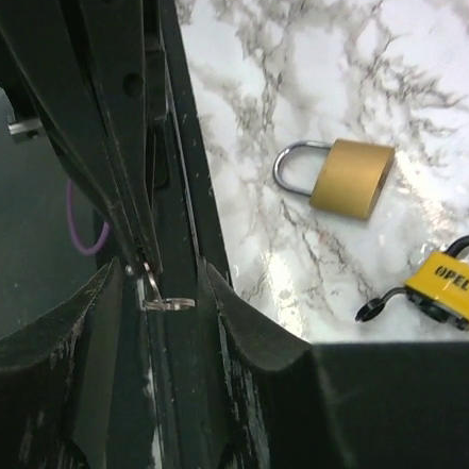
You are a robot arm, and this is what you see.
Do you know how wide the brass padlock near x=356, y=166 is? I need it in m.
It's about 0.064m across.

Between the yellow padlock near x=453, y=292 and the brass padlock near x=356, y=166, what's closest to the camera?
The nearer one is the yellow padlock.

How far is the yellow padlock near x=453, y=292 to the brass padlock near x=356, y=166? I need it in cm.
roughly 12.3cm

